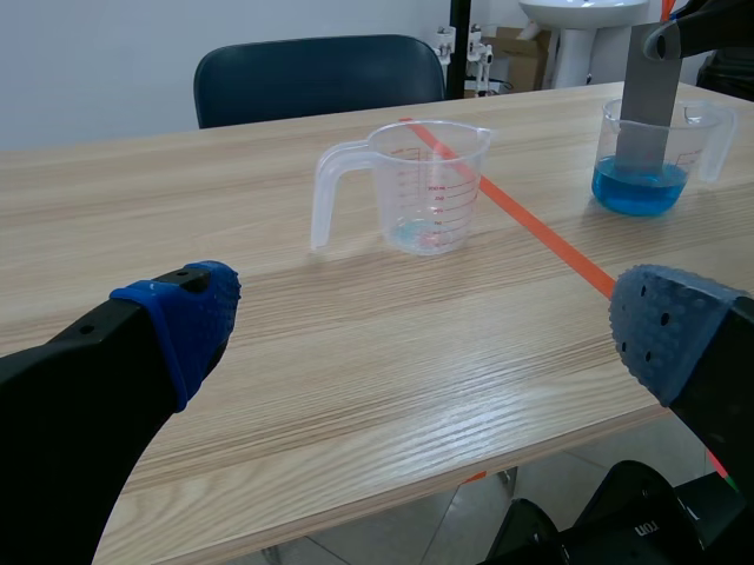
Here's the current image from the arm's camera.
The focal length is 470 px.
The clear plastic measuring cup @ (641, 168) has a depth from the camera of 39.4 cm.
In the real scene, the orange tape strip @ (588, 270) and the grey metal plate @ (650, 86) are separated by 15.4 cm, point to point.
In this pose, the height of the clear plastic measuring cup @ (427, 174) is 8.6 cm.
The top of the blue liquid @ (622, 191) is 4.3 cm above the table.
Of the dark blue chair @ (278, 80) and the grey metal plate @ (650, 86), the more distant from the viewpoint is the dark blue chair.
